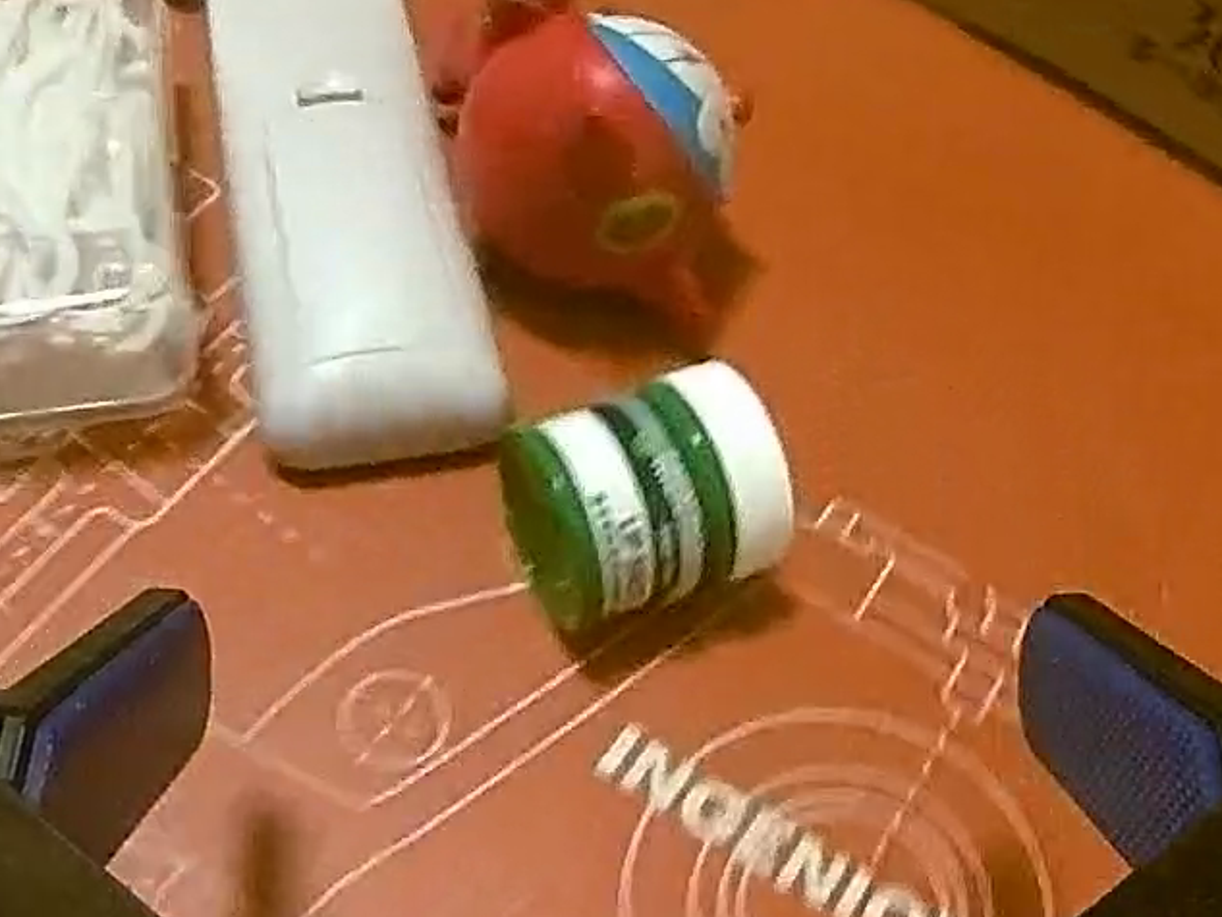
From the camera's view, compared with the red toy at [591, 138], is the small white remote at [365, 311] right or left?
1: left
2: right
1
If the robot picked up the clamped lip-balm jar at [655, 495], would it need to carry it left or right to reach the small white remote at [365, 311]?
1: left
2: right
1
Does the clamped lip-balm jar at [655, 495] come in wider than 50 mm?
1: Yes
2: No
2
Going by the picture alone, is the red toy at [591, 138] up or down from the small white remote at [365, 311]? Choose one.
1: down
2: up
2
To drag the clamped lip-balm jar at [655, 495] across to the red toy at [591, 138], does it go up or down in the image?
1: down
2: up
2
